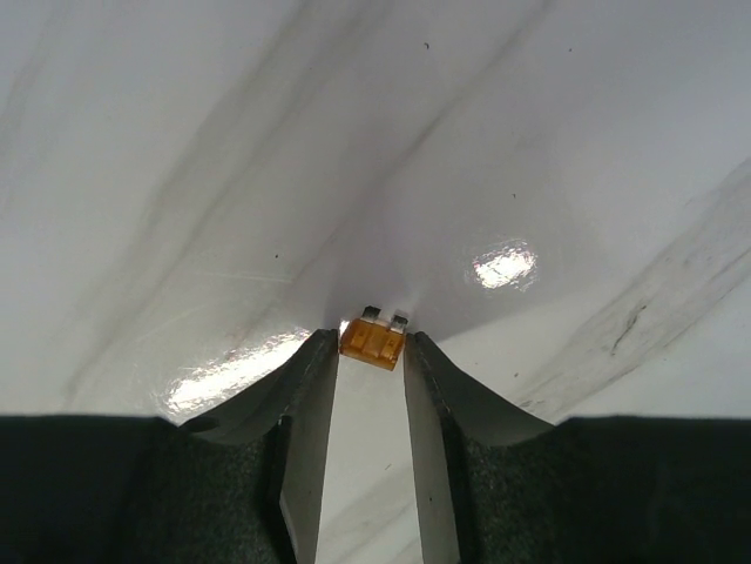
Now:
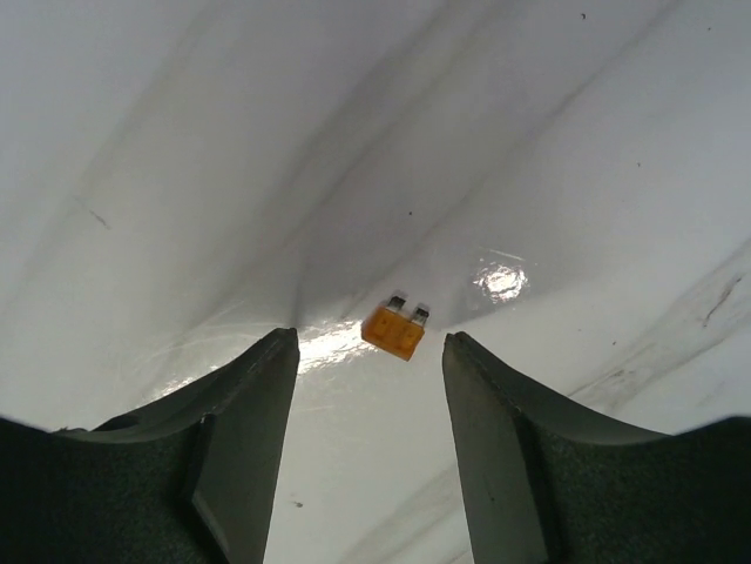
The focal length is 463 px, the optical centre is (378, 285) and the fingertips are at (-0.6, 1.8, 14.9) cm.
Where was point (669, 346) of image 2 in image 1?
[577, 375]
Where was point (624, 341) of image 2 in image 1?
[528, 373]
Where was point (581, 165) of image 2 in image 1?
[451, 198]
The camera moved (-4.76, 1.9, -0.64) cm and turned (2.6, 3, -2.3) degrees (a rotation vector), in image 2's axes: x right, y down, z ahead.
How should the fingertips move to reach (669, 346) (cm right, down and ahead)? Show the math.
In image 1: (577, 375)
Lens distortion: small
Corrected for the turn = (577, 375) rotated by (-2.6, -3, 2.3) degrees = (547, 402)
Shift in x = 547 - 669 = -122 px
Pixels from centre = 547 - 378 = 169 px
Depth = (focal length * move right - pixels from centre * move ahead) / shift = (463 * (-4.76) - 169 * (-0.64)) / (-122) = (-2203.88 - (-108.16)) / (-122) = -2095.72 / (-122) = 17.2 cm
Right of the camera ~ 11.0 cm
Down from the camera ~ 2.3 cm
From the fingertips = (right, down, depth) - fingertips = (11.0, 2.3, 17.2) - (-0.6, 1.8, 14.9) = (11.6, 0.5, 2.3) cm
Between the fingers? no
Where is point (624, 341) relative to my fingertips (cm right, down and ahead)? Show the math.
In image 1: (528, 373)
Lens distortion: small
Corrected for the turn = (528, 373) rotated by (-2.6, -3, 2.3) degrees = (499, 399)
Shift in x = 499 - 624 = -125 px
Pixels from centre = 499 - 378 = 121 px
Depth = (focal length * move right - pixels from centre * move ahead) / shift = (463 * (-4.76) - 121 * (-0.64)) / (-125) = (-2203.88 - (-77.44)) / (-125) = -2126.44 / (-125) = 17.0 cm
Right of the camera = (x - centre x) * depth / focal length = (624 - 378) * 17.0 / 463 = 9.0 cm
Down from the camera = (y - centre y) * depth / focal length = (341 - 285) * 17.0 / 463 = 2.1 cm
From the fingertips = (right, down, depth) - fingertips = (9.0, 2.1, 17.0) - (-0.6, 1.8, 14.9) = (9.6, 0.3, 2.1) cm
Between the fingers? no
